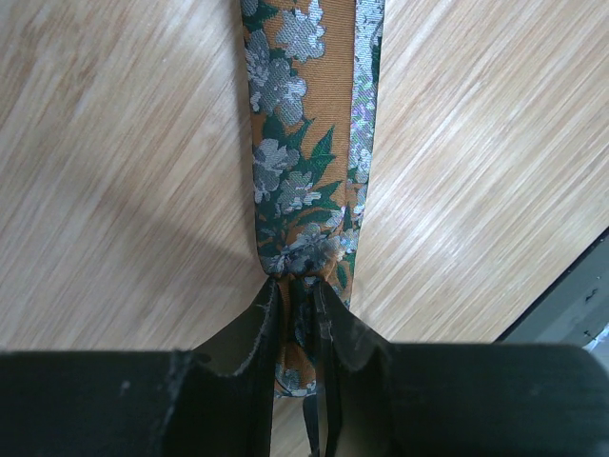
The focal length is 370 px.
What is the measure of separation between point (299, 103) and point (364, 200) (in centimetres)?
4.5

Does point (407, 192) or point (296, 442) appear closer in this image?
point (407, 192)

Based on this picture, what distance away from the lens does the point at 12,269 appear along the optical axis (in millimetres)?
111

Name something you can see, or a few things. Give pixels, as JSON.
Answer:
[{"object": "tie", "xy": [296, 182]}]

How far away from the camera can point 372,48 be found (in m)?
0.109

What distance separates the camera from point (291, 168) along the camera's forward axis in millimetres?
118

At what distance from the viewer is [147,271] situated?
0.128 metres

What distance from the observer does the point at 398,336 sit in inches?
8.21

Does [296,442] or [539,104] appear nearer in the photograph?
[539,104]

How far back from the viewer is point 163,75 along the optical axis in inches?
3.91

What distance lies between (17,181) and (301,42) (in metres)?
0.085

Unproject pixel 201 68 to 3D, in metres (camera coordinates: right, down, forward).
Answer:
(-0.029, -0.044, 0.102)

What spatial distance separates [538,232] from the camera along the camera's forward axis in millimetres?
208

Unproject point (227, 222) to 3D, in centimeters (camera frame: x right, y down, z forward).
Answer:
(-2.7, -0.3, 13.0)

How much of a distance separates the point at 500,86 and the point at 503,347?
0.467 feet

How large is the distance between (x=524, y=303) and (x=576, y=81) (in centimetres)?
14.2

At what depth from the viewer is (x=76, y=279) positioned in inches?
4.72

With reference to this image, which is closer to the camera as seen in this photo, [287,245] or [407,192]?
[287,245]
